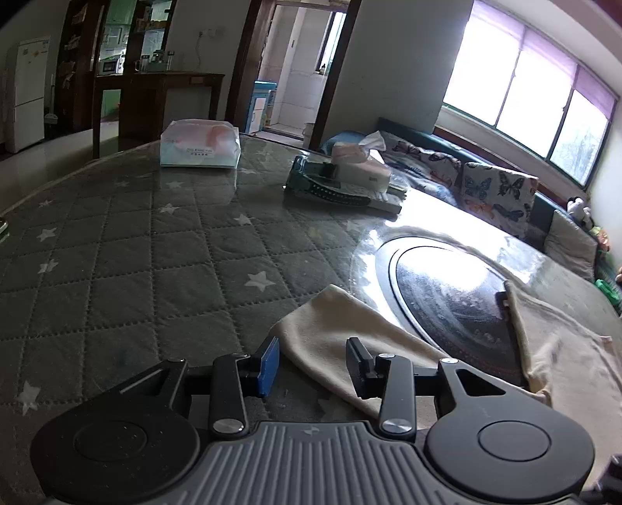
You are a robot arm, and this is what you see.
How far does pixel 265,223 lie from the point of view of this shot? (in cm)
31 centimetres.
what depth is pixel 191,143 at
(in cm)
36 centimetres.
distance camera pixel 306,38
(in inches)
126 inches.
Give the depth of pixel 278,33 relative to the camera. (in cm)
307 centimetres.
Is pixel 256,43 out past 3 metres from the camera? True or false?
False.
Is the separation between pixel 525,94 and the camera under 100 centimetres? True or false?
False.
